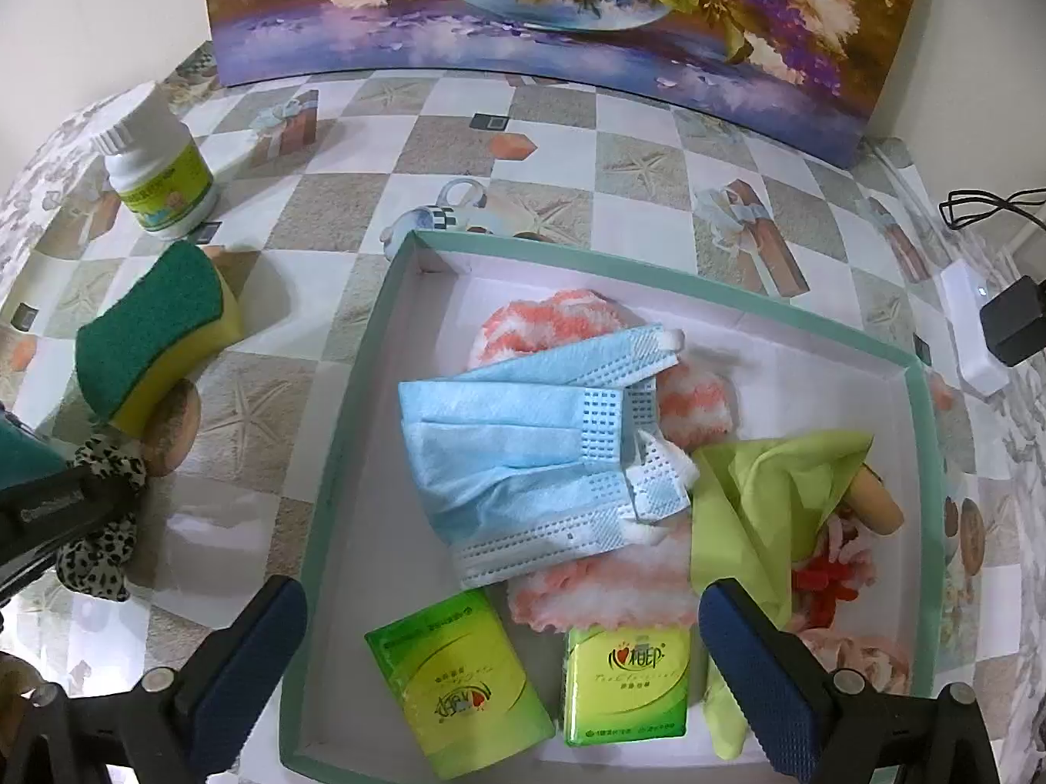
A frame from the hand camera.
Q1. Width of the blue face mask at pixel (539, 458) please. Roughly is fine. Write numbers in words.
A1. Eight centimetres.

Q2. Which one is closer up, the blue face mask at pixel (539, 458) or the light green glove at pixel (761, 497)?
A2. The blue face mask.

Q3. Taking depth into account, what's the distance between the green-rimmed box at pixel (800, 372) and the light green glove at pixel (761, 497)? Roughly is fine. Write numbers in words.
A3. Nine centimetres.

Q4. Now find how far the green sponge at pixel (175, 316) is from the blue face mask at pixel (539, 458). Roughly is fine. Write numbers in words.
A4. Nineteen centimetres.

